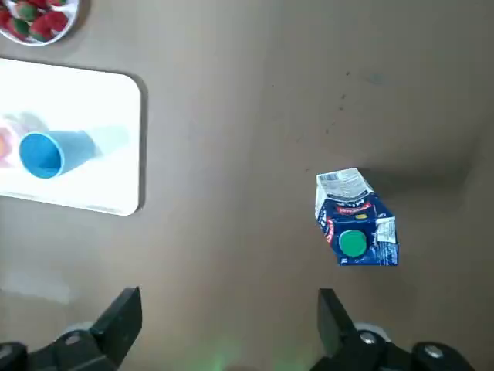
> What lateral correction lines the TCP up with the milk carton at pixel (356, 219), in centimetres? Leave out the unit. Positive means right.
+13.8
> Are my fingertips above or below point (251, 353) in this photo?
above
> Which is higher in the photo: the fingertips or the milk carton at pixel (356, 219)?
the milk carton at pixel (356, 219)
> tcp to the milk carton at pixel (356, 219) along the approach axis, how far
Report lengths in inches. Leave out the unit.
8.1
